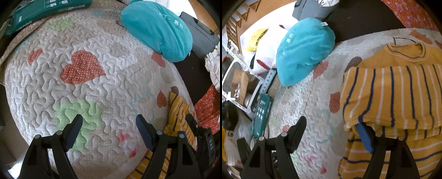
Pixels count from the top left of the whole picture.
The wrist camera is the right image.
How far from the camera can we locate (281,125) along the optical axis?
0.332 m

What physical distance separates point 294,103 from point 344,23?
0.444 m

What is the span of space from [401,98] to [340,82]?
7.09 inches

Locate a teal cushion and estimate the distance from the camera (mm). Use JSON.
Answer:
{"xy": [304, 52], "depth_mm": 302}

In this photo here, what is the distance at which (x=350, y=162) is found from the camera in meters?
0.107

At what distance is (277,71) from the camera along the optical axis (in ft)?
1.265

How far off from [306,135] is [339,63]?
27.3cm

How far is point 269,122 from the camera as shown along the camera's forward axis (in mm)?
409

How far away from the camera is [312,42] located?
286 millimetres

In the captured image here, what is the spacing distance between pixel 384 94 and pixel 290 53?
0.374m

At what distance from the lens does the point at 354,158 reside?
10.8 cm

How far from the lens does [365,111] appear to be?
12.2cm

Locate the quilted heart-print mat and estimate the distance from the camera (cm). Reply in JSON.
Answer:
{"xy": [311, 96], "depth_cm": 30.7}

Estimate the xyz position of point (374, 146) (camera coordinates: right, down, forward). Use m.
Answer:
(0.038, 0.044, 0.055)

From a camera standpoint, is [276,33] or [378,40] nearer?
[378,40]

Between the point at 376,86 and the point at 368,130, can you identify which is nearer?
the point at 368,130

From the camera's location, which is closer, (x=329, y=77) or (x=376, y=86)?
(x=376, y=86)

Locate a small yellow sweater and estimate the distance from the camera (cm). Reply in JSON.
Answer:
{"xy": [393, 93], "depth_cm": 10.9}

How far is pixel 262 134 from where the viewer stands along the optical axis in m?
0.363

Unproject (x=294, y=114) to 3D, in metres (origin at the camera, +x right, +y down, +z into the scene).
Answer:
(-0.147, 0.081, 0.315)
